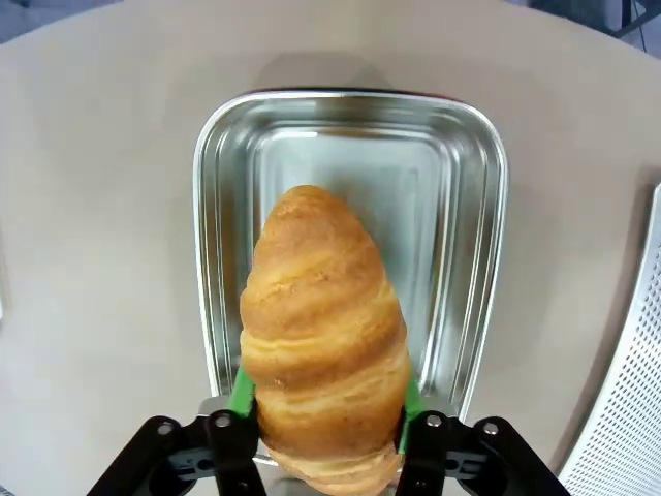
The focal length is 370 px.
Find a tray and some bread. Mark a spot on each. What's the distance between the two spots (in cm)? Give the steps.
Tray: pixel (416, 162), depth ≈ 18.4 cm
Bread: pixel (324, 355), depth ≈ 10.0 cm
Gap in the image plane ≈ 8.7 cm
Depth gap = 18.4 - 10.0 = 8.4 cm
Distance = √(gap in the image plane² + depth gap²) = √(8.7² + 8.4²) = 12.1 cm
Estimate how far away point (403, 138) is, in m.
0.180
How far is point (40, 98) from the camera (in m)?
0.186
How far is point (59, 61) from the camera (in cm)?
17.8
